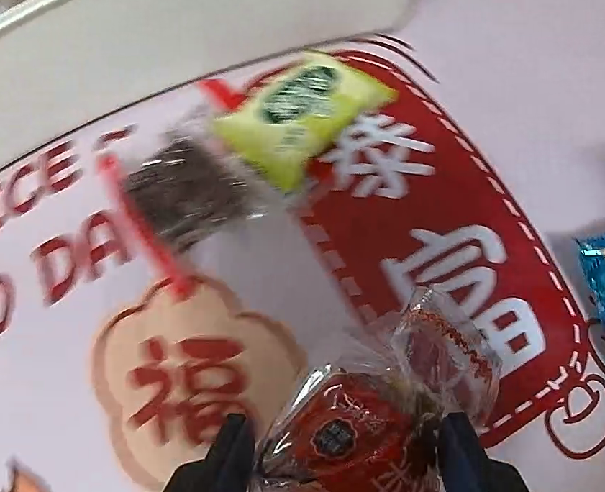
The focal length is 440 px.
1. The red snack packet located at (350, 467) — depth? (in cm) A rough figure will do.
10 centimetres.
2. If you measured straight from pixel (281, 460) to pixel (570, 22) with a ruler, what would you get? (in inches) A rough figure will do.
14 inches.
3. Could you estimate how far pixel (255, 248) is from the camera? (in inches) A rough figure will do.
7 inches.
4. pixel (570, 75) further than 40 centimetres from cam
No.
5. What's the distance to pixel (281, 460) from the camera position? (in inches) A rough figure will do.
4 inches.
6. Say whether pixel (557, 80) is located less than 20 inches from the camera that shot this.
Yes.
